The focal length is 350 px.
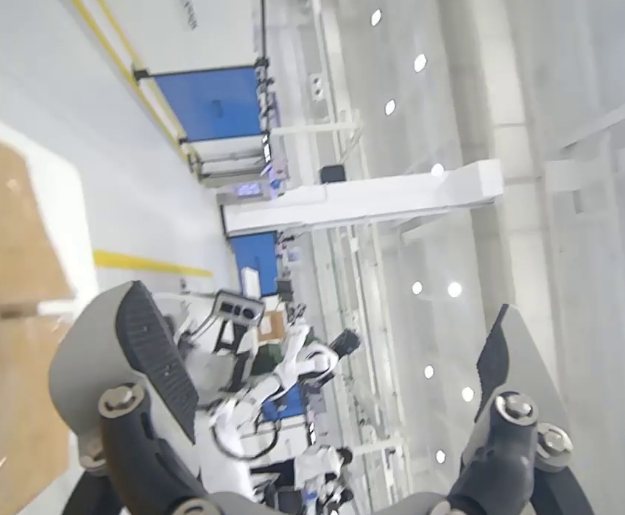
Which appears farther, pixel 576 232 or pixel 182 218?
pixel 576 232

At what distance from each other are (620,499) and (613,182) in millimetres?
6443

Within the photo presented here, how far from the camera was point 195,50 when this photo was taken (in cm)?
278.1

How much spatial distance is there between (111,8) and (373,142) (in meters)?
6.603

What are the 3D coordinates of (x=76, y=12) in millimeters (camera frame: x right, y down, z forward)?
(-1404, -1449, 2167)

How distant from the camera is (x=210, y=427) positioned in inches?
17.33

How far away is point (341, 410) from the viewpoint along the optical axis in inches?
335.65

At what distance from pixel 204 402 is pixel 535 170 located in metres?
8.128

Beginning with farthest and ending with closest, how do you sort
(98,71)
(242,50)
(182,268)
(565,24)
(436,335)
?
(436,335)
(565,24)
(182,268)
(242,50)
(98,71)

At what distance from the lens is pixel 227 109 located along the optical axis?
12.005 feet

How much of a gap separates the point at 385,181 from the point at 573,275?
444.4 centimetres

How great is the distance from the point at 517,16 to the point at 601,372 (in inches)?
280.98

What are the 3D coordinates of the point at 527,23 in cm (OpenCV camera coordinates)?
(400.0, -439.2, 655.6)

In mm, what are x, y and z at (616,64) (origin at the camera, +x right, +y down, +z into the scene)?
(5210, -3363, 5786)

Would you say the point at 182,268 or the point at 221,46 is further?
the point at 182,268

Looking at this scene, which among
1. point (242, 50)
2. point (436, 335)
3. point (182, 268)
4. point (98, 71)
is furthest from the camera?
point (436, 335)

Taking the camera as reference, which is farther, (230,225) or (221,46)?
(230,225)

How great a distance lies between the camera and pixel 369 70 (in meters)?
8.370

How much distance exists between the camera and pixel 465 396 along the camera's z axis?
24.761 ft

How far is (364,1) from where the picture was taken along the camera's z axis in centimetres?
836.7

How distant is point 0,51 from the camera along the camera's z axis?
1434 millimetres

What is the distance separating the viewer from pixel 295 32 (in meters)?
7.792

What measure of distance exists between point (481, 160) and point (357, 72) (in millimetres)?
3721
